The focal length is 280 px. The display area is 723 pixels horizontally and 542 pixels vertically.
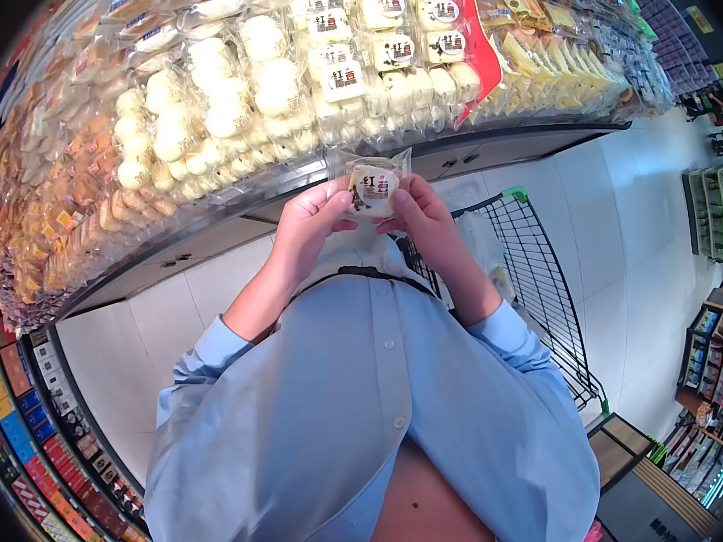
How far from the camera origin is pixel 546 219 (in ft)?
4.766

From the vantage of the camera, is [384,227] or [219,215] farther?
[219,215]

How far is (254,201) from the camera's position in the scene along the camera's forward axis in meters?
0.697

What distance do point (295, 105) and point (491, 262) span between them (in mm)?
695

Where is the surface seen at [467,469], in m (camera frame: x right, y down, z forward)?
(0.077, 0.146, 0.156)

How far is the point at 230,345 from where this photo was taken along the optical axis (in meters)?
0.318

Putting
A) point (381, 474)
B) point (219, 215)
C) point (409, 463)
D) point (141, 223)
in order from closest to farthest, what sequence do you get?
point (381, 474), point (409, 463), point (141, 223), point (219, 215)

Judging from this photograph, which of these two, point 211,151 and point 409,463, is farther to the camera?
point 211,151

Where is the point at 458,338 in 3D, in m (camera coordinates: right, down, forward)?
(0.109, 0.076, 0.295)

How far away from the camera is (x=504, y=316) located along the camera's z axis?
361mm

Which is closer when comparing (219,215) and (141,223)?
(141,223)

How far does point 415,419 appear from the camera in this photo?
0.646 feet

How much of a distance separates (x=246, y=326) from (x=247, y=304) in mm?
28

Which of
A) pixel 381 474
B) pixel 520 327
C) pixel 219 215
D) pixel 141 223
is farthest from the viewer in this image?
pixel 219 215

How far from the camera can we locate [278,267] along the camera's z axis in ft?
1.041

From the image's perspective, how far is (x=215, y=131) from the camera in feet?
1.125

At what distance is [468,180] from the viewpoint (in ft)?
4.503

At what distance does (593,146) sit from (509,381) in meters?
2.200

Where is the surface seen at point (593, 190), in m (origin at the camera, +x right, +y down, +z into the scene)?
(1.603, -0.584, 1.381)

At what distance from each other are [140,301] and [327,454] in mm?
2005

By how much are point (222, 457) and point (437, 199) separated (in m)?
0.361

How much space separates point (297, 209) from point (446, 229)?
0.593 feet

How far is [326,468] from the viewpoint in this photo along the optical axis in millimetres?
163
